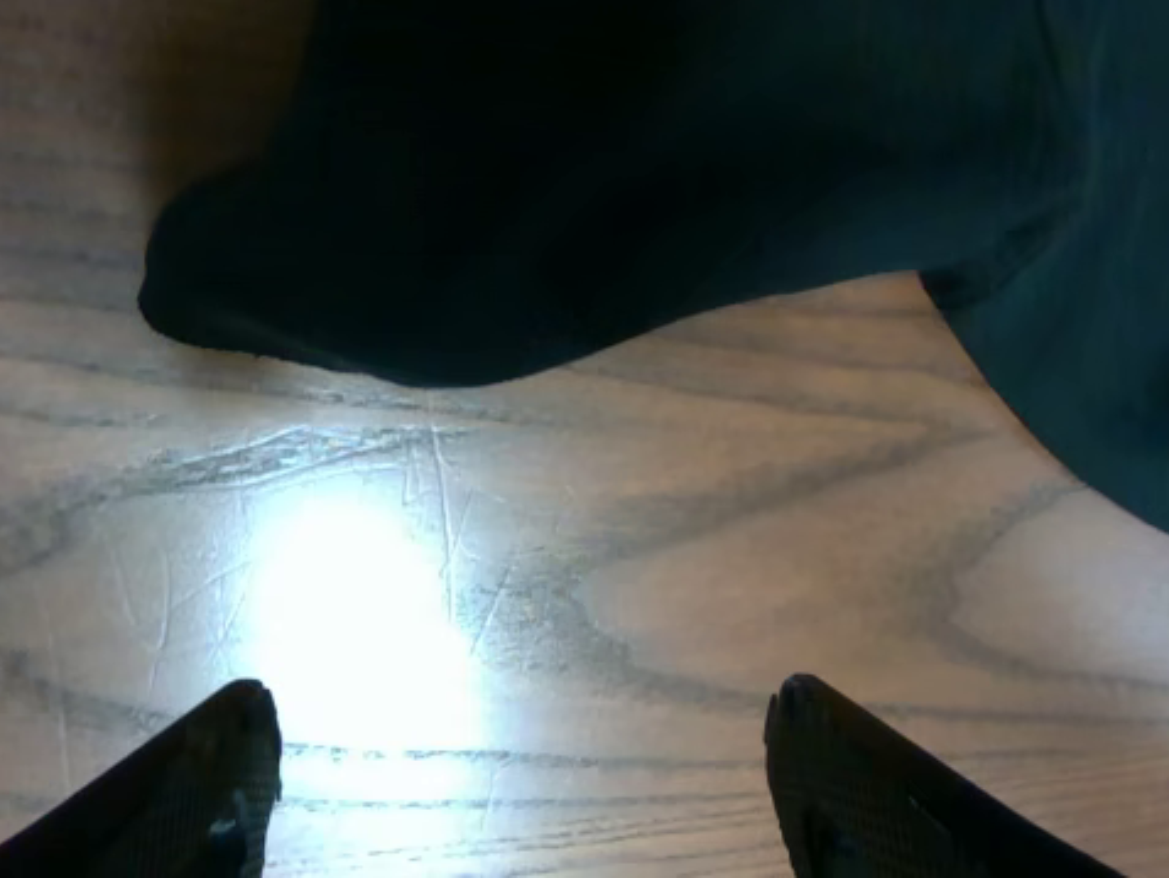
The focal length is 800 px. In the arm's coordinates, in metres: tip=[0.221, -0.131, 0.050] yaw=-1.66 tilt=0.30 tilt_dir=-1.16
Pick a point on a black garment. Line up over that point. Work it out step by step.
Black garment: pixel (564, 167)
Spot straight below the gripper: (434, 517)
Error right in the picture ≈ 0.021 m
Error up in the picture ≈ 0.063 m
Picture right, in the arm's axes = (cos(yaw), sin(yaw)) = (cos(-1.66), sin(-1.66)) = (-0.089, -0.996)
Picture up, in the arm's axes = (-sin(yaw), cos(yaw)) = (0.996, -0.089)
Move = error right × picture right + error up × picture up = 0.021 × (-0.089, -0.996) + 0.063 × (0.996, -0.089) = (0.061, -0.027) m
New position = tip + move = (0.221, -0.131) + (0.061, -0.027) = (0.282, -0.158) m
Distance to move = √(0.061² + (-0.027)²) = 0.067 m
Lined up before moving (within 0.02 m)? 0.067 ≥ 0.02, so no
